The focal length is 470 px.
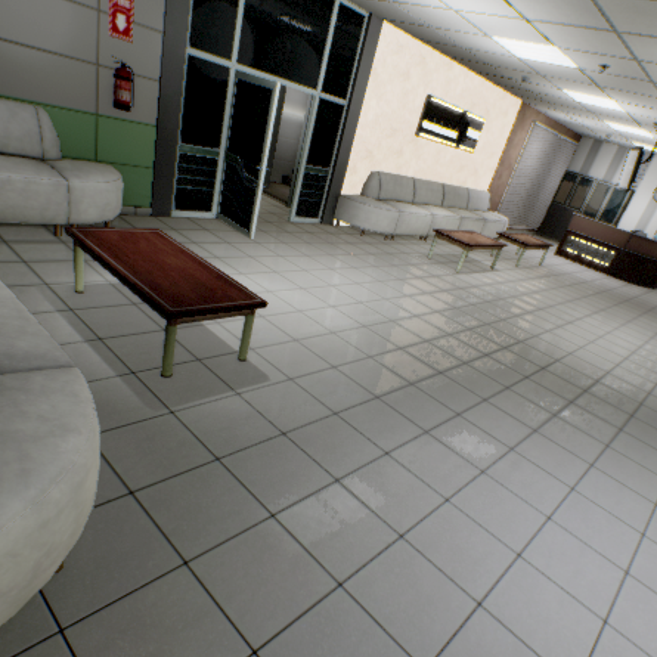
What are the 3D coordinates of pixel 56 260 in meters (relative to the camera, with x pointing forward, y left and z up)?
(4.62, 2.52, 0.60)

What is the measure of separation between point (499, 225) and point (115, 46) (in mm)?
9586

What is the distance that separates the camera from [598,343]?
22.1ft

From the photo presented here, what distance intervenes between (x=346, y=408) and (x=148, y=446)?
1430 mm

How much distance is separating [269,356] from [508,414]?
2.15 m

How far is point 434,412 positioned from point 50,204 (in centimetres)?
424

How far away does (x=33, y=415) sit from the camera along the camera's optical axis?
5.78ft

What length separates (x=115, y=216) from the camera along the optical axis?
5.72m

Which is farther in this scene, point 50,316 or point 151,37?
point 151,37

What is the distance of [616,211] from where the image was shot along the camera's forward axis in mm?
14862

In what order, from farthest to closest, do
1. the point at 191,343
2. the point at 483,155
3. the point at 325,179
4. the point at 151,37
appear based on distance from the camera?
the point at 483,155 > the point at 325,179 > the point at 151,37 > the point at 191,343

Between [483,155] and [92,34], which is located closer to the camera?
[92,34]

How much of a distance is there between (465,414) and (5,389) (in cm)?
316

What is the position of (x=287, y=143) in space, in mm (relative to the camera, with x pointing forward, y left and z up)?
(11767, 943, 4309)

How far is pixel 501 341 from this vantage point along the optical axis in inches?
225

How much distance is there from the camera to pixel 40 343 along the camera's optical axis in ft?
7.37

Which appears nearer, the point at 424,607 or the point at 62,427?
the point at 62,427

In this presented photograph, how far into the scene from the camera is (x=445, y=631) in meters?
2.00

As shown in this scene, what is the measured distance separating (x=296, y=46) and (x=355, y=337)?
4.84 m

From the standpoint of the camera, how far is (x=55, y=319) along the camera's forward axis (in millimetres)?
3648

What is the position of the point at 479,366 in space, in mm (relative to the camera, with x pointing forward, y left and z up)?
(4845, -1583, -424)

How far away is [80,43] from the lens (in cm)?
540

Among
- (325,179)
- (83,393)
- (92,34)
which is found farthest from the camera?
(325,179)
